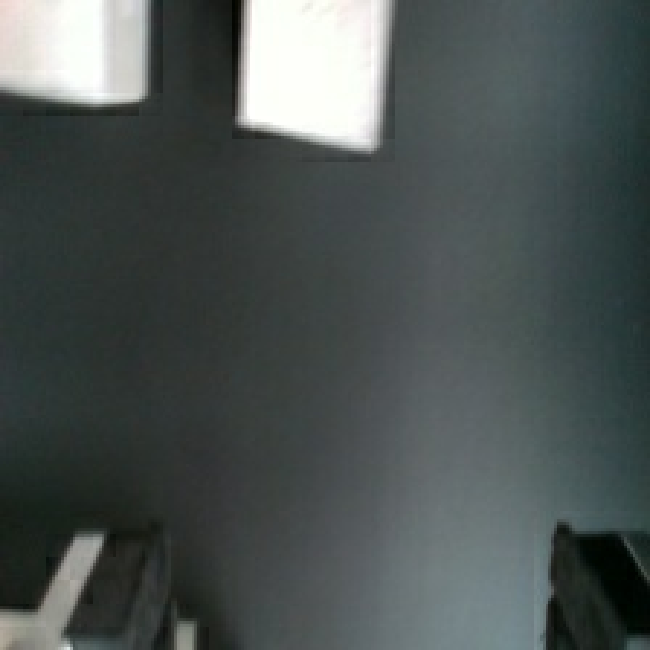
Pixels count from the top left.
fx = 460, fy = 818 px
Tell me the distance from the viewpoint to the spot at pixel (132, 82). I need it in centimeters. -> 11.1cm, roughly.
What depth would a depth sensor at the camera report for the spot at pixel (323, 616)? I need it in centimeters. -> Roughly 15.5cm from the viewpoint.
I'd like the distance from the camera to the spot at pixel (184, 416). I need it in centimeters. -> The camera is 13.9cm from the spot at pixel (184, 416).
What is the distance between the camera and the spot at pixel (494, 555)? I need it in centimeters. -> 15.9cm or so.
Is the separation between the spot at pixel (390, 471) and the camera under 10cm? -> No.
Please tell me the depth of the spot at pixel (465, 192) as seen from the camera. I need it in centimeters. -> That's 13.9cm.
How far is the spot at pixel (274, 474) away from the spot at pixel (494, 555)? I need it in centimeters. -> Somewhere around 7.8cm.
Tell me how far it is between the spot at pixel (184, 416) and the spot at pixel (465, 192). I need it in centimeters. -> Straight line: 9.3cm.
